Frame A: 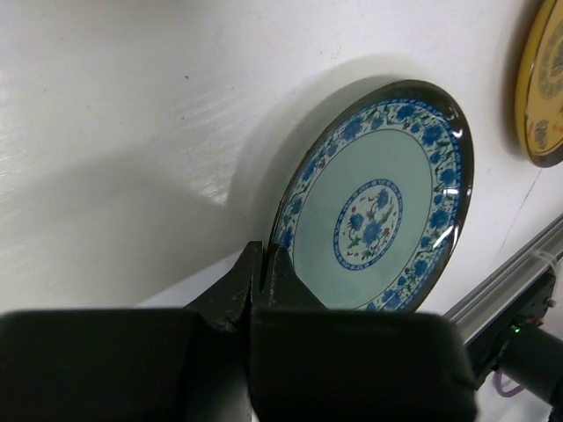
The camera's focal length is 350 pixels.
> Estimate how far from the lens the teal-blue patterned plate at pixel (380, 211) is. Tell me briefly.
The teal-blue patterned plate at pixel (380, 211) lies at roughly 19.4 centimeters from the camera.
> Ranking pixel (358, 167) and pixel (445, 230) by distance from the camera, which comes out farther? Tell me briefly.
Measured from the camera, the farther of pixel (358, 167) and pixel (445, 230) is pixel (445, 230).
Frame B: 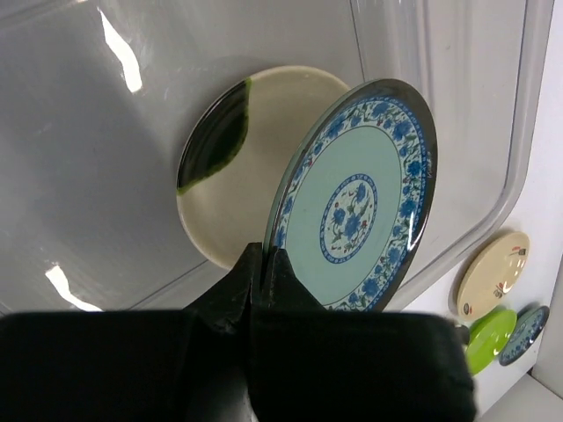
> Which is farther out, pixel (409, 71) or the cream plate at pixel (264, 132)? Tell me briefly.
Depth comparison of pixel (409, 71) and the cream plate at pixel (264, 132): the farther is pixel (409, 71).
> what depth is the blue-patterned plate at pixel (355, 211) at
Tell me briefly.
The blue-patterned plate at pixel (355, 211) is at a depth of 18.8 centimeters.
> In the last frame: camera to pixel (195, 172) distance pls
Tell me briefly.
Pixel (195, 172) appears at a camera distance of 21.7 centimeters.
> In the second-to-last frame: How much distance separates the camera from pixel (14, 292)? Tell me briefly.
Looking through the camera, pixel (14, 292) is about 11.1 centimeters away.
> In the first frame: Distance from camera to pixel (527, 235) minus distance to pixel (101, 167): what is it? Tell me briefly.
Measured from the camera, pixel (527, 235) sits behind pixel (101, 167) by 22.6 centimeters.
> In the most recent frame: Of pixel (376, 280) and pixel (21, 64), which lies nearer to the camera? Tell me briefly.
Looking at pixel (376, 280) and pixel (21, 64), what sits nearer the lens is pixel (21, 64).
